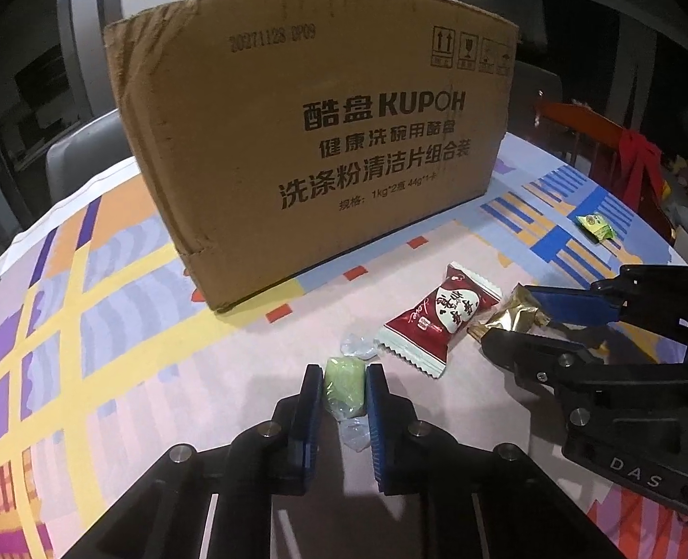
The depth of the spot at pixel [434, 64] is 4.6 in.
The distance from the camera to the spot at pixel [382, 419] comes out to 3.2 in.
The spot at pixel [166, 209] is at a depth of 4.0 in.
